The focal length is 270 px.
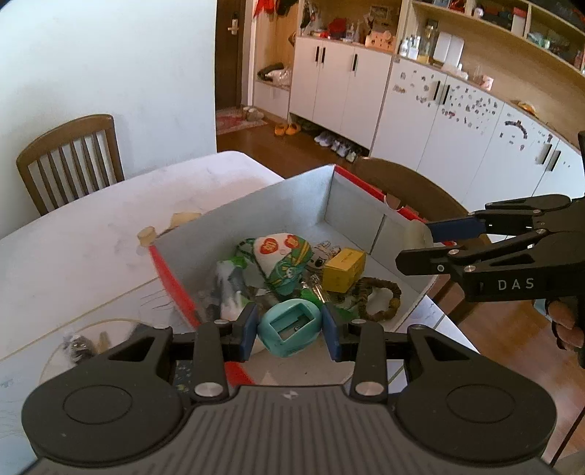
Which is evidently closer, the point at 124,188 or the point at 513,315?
the point at 124,188

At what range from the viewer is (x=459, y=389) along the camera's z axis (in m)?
0.05

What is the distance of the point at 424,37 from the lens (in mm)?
1388

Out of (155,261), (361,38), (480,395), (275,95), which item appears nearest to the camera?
(480,395)

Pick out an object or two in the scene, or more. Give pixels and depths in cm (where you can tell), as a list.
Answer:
- round clear plate (84, 340)
- yellow small box (344, 270): 31.7 cm
- teal pencil sharpener (291, 327): 14.3 cm
- white table (91, 234): 38.7 cm
- red-edged cardboard box (362, 190): 36.6 cm
- brown bracelet (380, 300)

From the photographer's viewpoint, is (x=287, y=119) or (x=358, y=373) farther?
(x=287, y=119)

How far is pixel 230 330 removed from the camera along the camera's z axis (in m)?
0.11

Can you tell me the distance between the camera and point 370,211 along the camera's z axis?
372 millimetres

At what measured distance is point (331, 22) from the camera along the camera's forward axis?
74.23 inches

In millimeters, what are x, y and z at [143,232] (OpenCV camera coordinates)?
(-228, -18, 382)

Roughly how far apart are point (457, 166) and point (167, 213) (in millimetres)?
1750

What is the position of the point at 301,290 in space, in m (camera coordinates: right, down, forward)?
(0.012, 0.051, 0.300)

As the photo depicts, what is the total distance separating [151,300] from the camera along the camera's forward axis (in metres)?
0.32

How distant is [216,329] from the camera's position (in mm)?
99

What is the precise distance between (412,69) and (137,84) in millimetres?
1632

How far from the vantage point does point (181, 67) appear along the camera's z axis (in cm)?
95.9

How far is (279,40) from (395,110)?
5.591ft

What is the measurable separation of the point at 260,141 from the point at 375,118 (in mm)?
1063
